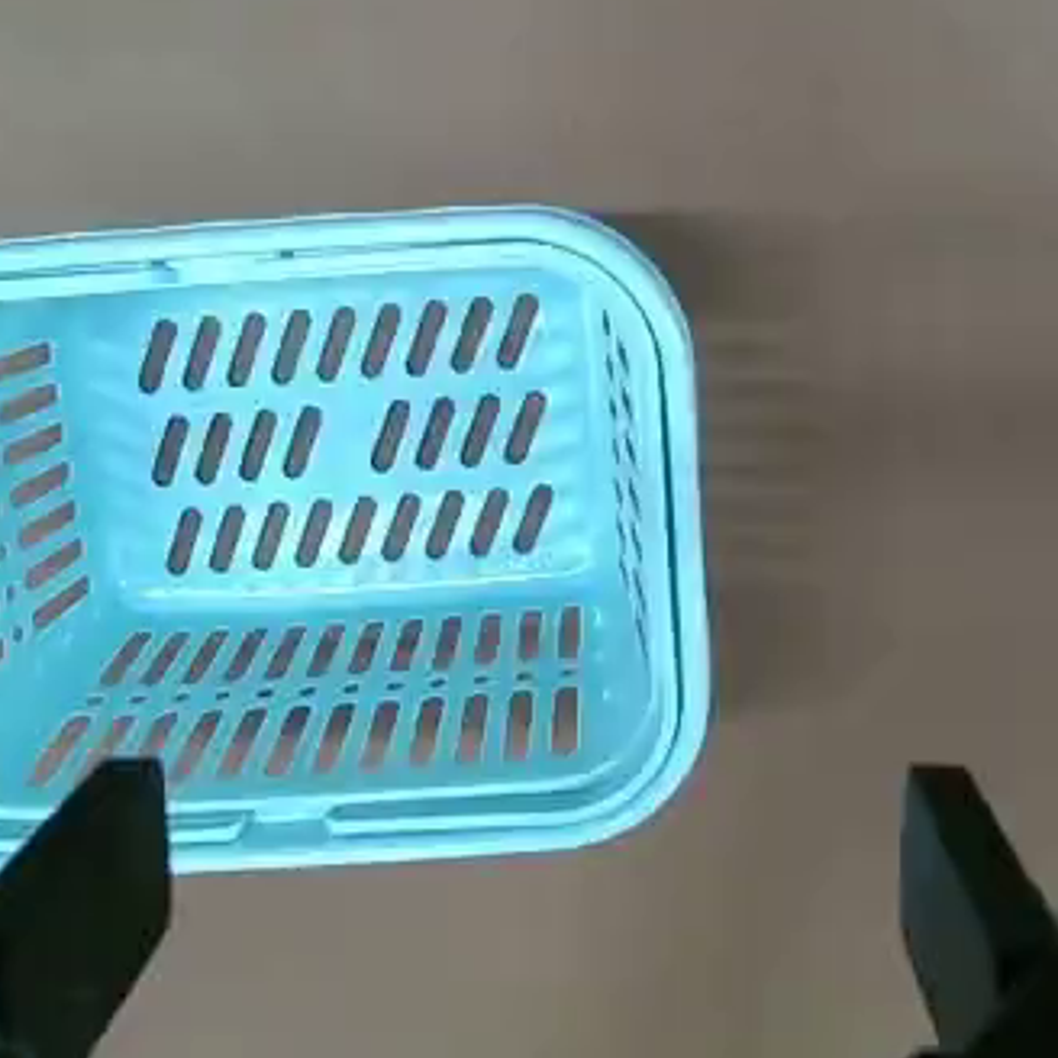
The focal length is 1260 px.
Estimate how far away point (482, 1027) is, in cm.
68.4
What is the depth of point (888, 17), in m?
0.575
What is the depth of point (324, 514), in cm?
62.2
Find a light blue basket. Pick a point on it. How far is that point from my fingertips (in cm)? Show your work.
Where the fingertips would meet: at (542, 785), depth ≈ 15.6 cm
Light blue basket: at (304, 514), depth ≈ 62.2 cm
Ahead = object depth - fingertip depth = 62.2 - 15.6 = 46.6 cm
Right of the fingertips ≈ -14.3 cm
Down from the fingertips ≈ 1.7 cm
Straight-line distance = sqrt(ahead^2 + right^2 + down^2) = sqrt(46.6^2 + (-14.3)^2 + 1.7^2) = 48.8 cm
